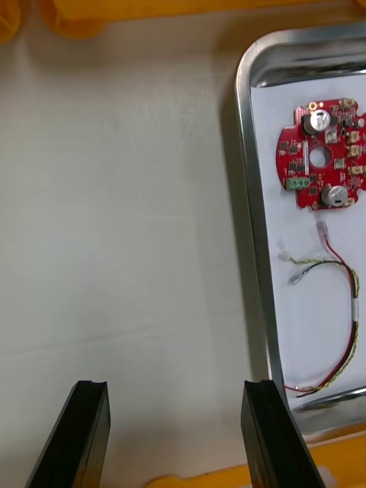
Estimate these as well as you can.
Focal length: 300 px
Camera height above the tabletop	25.7cm
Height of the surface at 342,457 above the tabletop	2.7cm
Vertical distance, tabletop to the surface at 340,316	0.0cm
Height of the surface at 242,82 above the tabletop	1.6cm
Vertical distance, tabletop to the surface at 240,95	1.6cm
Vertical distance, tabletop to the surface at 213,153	0.0cm
